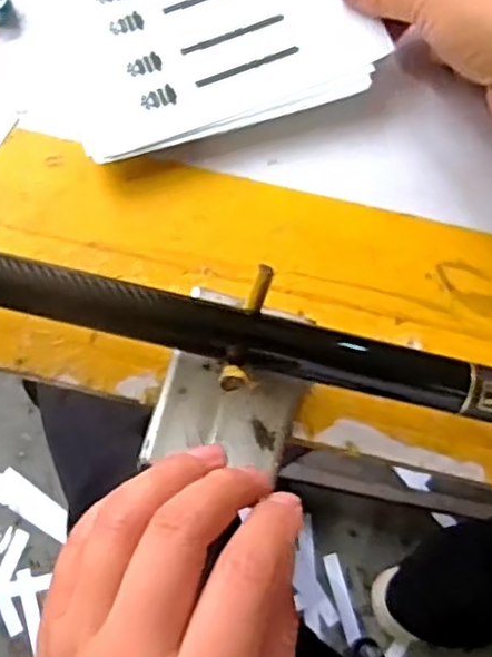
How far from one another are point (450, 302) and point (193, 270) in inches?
4.58

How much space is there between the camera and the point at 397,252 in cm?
33.8

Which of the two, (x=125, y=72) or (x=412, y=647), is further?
(x=412, y=647)

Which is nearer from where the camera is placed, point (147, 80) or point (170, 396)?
point (170, 396)

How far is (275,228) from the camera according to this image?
0.333m

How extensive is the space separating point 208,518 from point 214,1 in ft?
0.820

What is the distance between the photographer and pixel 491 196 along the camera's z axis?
1.167ft

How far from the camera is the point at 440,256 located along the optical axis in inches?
13.41

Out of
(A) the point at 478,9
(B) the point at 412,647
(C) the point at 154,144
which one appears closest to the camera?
(A) the point at 478,9

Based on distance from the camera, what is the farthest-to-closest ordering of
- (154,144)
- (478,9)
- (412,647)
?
(412,647)
(154,144)
(478,9)

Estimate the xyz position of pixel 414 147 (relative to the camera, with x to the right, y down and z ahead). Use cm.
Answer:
(7.9, -8.6, 35.7)

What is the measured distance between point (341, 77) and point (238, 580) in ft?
0.779

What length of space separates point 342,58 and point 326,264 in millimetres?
97

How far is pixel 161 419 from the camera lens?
0.977 ft

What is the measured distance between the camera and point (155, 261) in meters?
0.322

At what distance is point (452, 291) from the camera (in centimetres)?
33.7

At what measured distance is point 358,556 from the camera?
3.279 feet

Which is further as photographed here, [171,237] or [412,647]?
[412,647]

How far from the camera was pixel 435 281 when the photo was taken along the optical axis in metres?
0.337

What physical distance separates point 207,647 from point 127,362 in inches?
5.45

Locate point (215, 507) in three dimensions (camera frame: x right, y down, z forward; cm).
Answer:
(-1.0, 5.6, 22.2)

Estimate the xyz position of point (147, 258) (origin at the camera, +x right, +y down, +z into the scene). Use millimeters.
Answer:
(-45, -31, 322)

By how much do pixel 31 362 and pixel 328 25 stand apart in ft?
0.683
